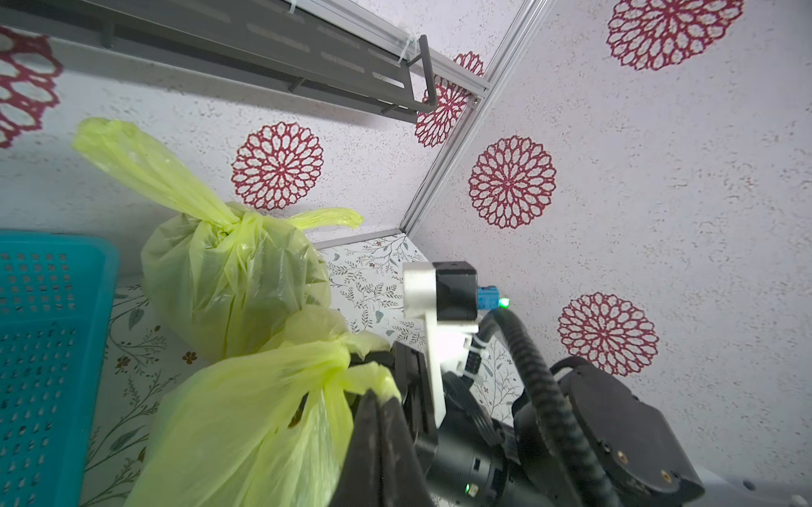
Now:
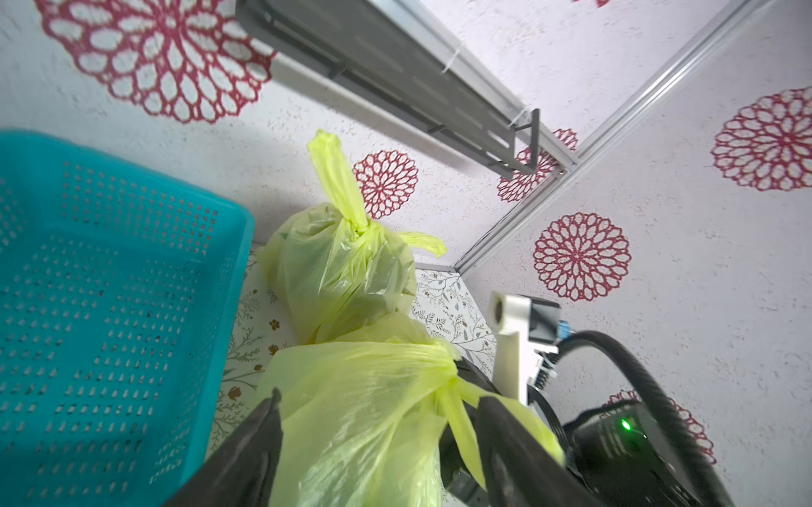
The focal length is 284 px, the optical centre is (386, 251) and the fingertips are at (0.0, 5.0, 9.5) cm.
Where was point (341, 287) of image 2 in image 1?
[221, 303]
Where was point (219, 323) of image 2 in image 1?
[76, 391]
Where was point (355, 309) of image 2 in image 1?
[253, 321]
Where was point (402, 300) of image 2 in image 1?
[313, 290]
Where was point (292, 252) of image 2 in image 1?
[152, 279]
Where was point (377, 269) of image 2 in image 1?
[263, 268]
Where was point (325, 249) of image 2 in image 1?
[183, 265]
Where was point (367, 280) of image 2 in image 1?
[252, 285]
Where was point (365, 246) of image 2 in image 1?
[237, 247]
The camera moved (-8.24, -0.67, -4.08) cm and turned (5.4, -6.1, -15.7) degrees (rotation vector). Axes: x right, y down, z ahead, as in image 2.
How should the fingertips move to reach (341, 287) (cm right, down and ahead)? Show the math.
Match in image 1: (221, 303)
Lens distortion: small
Corrected for the turn = (221, 303) rotated by (-5.4, 6.1, 15.7) degrees = (246, 286)
Shift in x = 246 - 341 = -95 px
Pixels from centre = 246 - 386 = -140 px
Depth = (focal length * move right - pixels from centre * move ahead) / shift = (284 * (-8.24) - (-140) * (-4.08)) / (-95) = (-2340.16 - 571.2) / (-95) = -2911.36 / (-95) = 30.6 cm
Right of the camera ~ -4.9 cm
Down from the camera ~ 3.7 cm
Offset = (right, down, depth) - fingertips = (-4.9, 3.7, 30.6) - (0.0, 5.0, 9.5) = (-4.9, -1.3, 21.1) cm
Between the fingers? no
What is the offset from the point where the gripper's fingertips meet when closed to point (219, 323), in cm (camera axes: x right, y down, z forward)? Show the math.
Match in image 1: (76, 391)
Lens distortion: small
Corrected for the turn = (76, 391) rotated by (-5.4, 6.1, 15.7) degrees = (100, 327)
Shift in x = 100 - 219 = -119 px
Pixels from centre = 100 - 386 = -286 px
Depth = (focal length * move right - pixels from centre * move ahead) / shift = (284 * (-8.24) - (-286) * (-4.08)) / (-119) = (-2340.16 - 1166.88) / (-119) = -3507.04 / (-119) = 29.5 cm
Right of the camera ~ -17.3 cm
Down from the camera ~ 7.0 cm
Offset = (right, down, depth) - fingertips = (-17.3, 7.0, 29.5) - (0.0, 5.0, 9.5) = (-17.3, 2.0, 20.0) cm
Between the fingers? no
